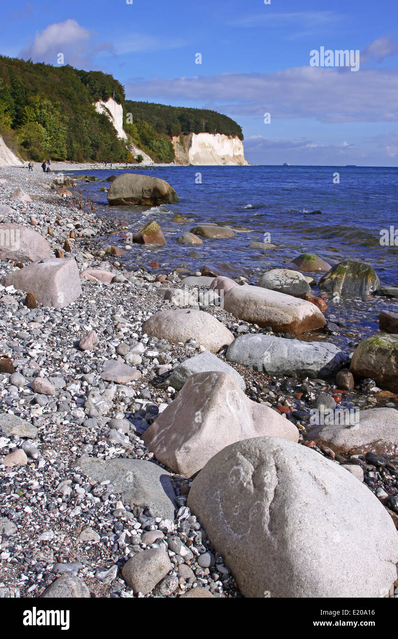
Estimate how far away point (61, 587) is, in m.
2.174
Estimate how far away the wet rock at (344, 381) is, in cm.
565.2
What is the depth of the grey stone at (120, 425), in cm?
386.3
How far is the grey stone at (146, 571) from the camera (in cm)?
236.3
